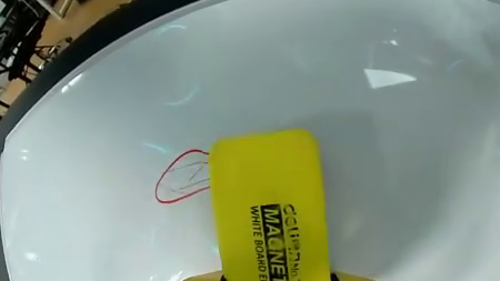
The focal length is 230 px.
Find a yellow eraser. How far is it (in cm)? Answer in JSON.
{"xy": [266, 176], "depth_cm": 9.8}
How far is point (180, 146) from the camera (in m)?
0.137
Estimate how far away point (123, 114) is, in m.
0.145
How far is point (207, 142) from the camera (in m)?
0.136
